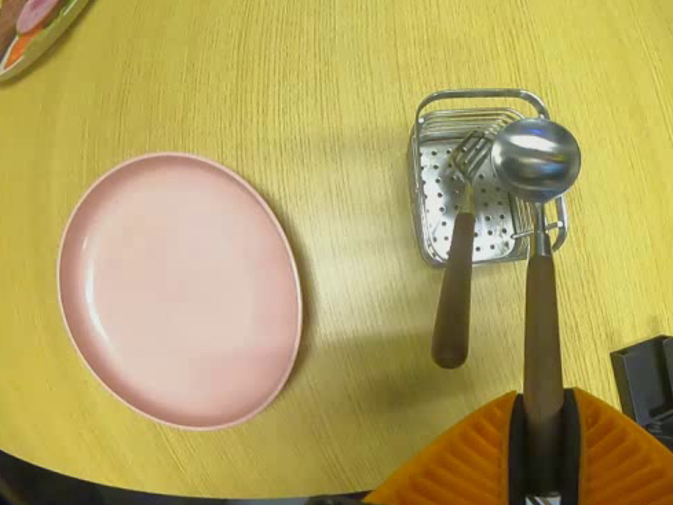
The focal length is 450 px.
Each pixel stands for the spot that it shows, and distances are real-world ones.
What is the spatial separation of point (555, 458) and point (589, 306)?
22.9 cm

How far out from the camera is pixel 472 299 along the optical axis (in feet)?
0.995

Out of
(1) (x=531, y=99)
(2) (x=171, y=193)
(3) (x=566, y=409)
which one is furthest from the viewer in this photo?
(2) (x=171, y=193)

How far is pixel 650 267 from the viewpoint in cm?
29.0

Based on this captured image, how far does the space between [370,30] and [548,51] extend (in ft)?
0.511

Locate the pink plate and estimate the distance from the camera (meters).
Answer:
(180, 286), 0.315 meters

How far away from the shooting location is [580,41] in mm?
319

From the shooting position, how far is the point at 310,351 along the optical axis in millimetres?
310

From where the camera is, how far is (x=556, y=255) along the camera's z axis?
11.76 inches

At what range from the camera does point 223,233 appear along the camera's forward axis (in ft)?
1.024

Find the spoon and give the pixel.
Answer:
[538, 259]

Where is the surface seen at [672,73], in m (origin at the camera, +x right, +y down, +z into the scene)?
(0.299, -0.201, 0.306)

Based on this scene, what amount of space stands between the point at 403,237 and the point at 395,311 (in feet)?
0.192

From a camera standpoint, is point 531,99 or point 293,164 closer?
point 531,99

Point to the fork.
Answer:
[458,259]

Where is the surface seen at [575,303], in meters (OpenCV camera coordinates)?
(0.171, 0.046, 0.294)

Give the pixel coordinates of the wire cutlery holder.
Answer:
[483,183]

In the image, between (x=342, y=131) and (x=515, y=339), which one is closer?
(x=515, y=339)

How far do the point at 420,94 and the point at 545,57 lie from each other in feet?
0.393

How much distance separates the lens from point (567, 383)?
0.944ft

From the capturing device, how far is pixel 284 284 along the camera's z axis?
30.0 cm
